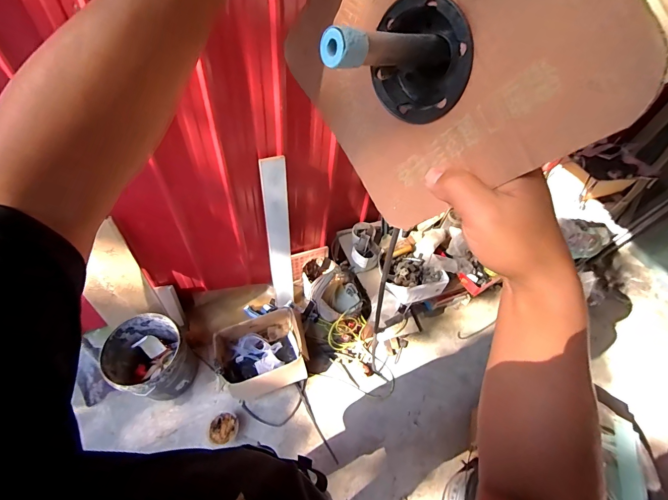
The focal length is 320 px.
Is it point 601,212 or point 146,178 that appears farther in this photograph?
point 601,212

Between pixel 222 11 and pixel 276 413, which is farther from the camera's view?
pixel 276 413

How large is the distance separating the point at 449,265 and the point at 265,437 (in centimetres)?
117.2

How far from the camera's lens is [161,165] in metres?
1.116

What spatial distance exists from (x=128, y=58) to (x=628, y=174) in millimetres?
2501

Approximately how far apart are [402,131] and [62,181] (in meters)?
0.277

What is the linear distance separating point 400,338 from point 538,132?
173.0 centimetres

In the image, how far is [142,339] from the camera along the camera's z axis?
4.908ft

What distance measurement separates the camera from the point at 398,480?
1.488m

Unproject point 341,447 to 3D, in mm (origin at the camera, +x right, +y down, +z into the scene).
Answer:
(32, 922, 1538)

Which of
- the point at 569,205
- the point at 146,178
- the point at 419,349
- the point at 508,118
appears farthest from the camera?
the point at 569,205

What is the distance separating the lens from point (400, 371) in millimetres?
1746

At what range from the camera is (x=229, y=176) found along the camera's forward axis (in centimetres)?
126.2

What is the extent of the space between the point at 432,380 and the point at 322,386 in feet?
1.875

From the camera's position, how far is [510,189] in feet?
0.771

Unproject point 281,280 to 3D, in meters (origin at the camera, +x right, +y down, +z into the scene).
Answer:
(-0.284, 0.161, 1.724)

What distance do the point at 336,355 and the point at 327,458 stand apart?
46.3 cm

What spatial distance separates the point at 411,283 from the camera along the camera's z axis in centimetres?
150.0

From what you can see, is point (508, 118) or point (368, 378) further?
point (368, 378)

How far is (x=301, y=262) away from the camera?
184.1cm

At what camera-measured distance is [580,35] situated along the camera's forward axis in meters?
0.176

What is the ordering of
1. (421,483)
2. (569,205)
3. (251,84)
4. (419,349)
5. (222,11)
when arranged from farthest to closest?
(569,205), (419,349), (421,483), (251,84), (222,11)

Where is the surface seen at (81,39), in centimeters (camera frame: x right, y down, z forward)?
(-17.5, -14.6, 21.5)
